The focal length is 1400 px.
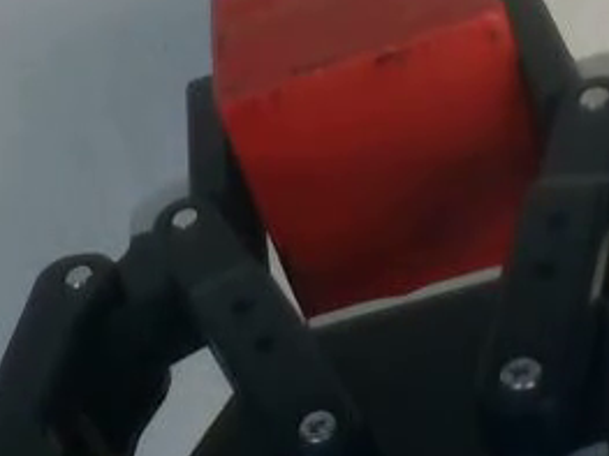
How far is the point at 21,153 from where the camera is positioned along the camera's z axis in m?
0.389

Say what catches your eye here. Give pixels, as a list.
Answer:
- cube (373,107)

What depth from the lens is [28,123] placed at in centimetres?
38.5

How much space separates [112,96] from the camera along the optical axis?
0.382 m

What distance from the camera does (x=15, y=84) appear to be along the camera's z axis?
37.8 cm

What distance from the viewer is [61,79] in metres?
0.378

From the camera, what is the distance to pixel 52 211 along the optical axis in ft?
1.311

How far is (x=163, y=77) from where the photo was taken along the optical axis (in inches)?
14.96

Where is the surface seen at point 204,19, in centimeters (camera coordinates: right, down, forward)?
(-2.6, -5.5, 37.2)

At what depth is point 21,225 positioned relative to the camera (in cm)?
40.1

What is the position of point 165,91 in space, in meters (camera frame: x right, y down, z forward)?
(-0.038, -0.037, 0.382)
